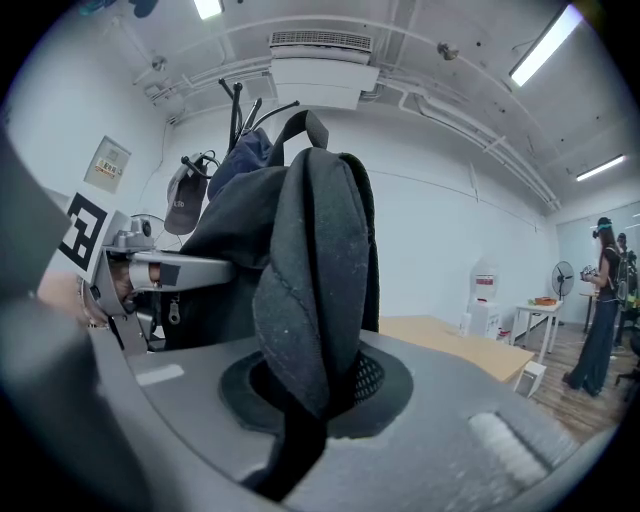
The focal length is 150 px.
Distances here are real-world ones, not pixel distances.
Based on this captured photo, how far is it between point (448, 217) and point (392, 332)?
51.96 inches

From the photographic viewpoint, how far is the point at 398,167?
4.362 ft

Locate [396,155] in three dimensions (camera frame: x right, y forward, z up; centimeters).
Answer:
(81.1, 134.4, 101.4)

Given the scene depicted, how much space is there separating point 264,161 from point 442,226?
1666 mm

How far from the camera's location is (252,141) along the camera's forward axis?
0.32m

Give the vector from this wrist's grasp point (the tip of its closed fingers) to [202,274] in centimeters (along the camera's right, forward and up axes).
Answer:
(-9.8, 0.8, 3.2)

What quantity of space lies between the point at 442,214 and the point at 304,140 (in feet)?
5.29

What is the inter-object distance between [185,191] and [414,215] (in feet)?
5.32

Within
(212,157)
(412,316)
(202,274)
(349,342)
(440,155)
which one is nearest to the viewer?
(349,342)

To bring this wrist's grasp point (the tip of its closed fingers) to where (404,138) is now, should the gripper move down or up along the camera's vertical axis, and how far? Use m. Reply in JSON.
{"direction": "up", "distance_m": 1.355}

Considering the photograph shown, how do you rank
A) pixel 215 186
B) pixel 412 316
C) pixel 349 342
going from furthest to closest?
1. pixel 412 316
2. pixel 215 186
3. pixel 349 342

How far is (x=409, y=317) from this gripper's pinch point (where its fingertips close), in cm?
137.0

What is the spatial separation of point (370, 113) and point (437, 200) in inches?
50.52

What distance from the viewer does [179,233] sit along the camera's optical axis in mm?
374

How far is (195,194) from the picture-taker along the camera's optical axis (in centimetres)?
41.9

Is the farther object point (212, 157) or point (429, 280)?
point (429, 280)

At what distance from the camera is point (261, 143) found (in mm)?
335

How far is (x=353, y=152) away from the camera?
1.33 m

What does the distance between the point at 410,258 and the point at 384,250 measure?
26.6 centimetres

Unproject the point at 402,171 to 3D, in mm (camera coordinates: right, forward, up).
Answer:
(842, 1326, 813)

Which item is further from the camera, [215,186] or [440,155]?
[440,155]

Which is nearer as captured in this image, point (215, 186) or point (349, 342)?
point (349, 342)

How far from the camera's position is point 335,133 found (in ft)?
4.44

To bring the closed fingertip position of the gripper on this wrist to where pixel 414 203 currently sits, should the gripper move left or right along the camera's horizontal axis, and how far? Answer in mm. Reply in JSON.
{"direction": "right", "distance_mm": 924}

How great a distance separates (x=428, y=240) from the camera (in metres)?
1.25

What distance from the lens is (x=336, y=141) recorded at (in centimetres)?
134.4

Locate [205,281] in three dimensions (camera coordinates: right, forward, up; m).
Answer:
(-0.104, 0.117, -0.028)
